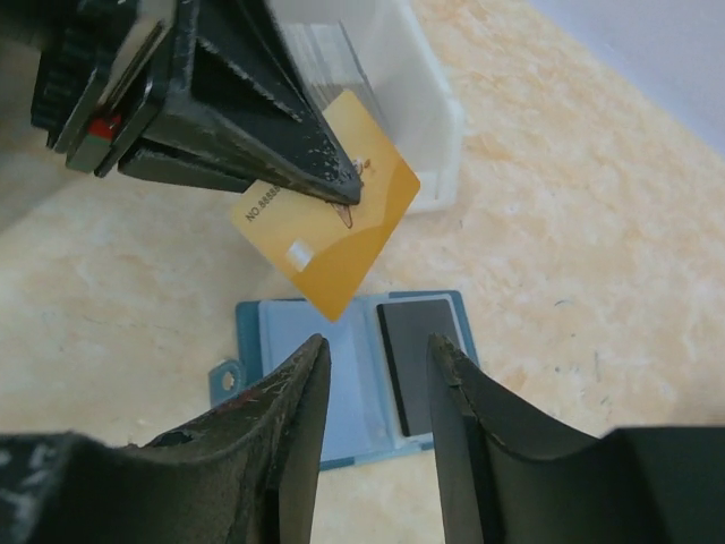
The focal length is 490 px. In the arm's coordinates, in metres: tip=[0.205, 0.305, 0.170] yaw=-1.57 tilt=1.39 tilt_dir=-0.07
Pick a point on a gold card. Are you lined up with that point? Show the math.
Gold card: pixel (321, 240)
Going straight down, the gripper lands at: (290, 440)
Error right in the picture ≈ -0.017 m, after correcting for the viewing angle (in raw pixels, the point is right of the landing spot)
Error up in the picture ≈ 0.043 m
Picture right, in the arm's axes = (cos(yaw), sin(yaw)) = (cos(-1.57), sin(-1.57)) = (0.001, -1.000)
Picture up, in the arm's axes = (-sin(yaw), cos(yaw)) = (1.000, 0.001)
Move = error right × picture right + error up × picture up = -0.017 × (0.001, -1.000) + 0.043 × (1.000, 0.001) = (0.043, 0.017) m
Goal = tip + move = (0.205, 0.305) + (0.043, 0.017) = (0.248, 0.322) m
Length of the move = √(0.043² + 0.017²) = 0.046 m
Lined up (within 0.02 m)? 0.046 ≥ 0.02, so no
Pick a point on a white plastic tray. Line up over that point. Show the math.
White plastic tray: pixel (421, 107)
Going straight down, the gripper lands at: (290, 440)
Error right in the picture ≈ 0.062 m
Error up in the picture ≈ 0.225 m
Picture right, in the arm's axes = (cos(yaw), sin(yaw)) = (cos(-1.57), sin(-1.57)) = (0.001, -1.000)
Picture up, in the arm's axes = (-sin(yaw), cos(yaw)) = (1.000, 0.001)
Move = error right × picture right + error up × picture up = 0.062 × (0.001, -1.000) + 0.225 × (1.000, 0.001) = (0.225, -0.062) m
Goal = tip + move = (0.205, 0.305) + (0.225, -0.062) = (0.430, 0.243) m
Length of the move = √(0.225² + (-0.062)²) = 0.233 m
Already lined up (within 0.02 m)? 0.233 ≥ 0.02, so no
